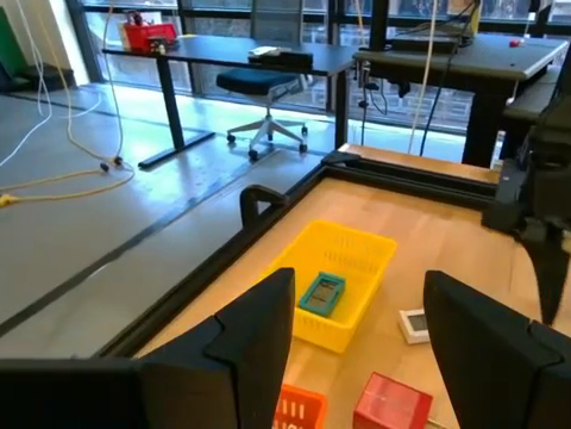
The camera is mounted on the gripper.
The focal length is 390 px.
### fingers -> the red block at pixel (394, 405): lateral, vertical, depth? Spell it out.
five centimetres to the right, twenty centimetres down, fifteen centimetres forward

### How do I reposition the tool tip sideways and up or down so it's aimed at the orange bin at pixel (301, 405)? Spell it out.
three centimetres to the left, eighteen centimetres down

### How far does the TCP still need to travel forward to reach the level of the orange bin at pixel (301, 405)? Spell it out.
thirteen centimetres

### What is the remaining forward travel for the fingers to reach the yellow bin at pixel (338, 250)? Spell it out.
thirty-six centimetres

